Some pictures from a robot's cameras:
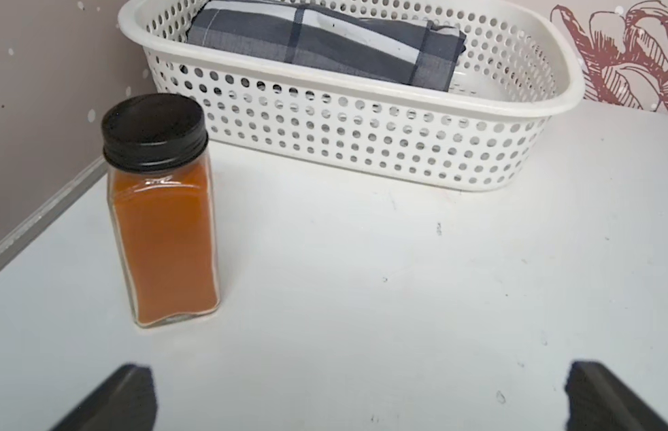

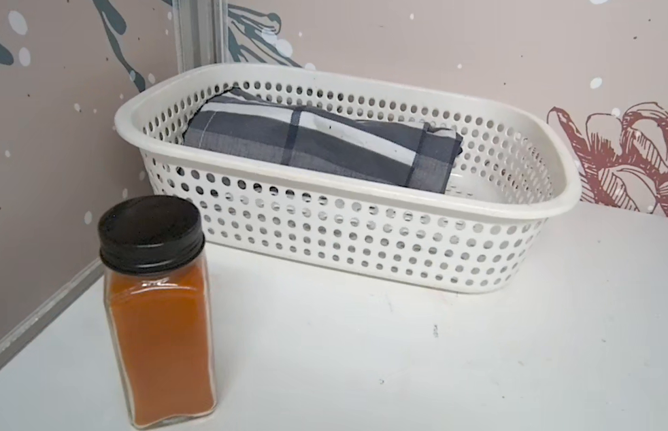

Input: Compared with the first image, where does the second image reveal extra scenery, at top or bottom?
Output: top
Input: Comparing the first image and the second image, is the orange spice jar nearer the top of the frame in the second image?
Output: no
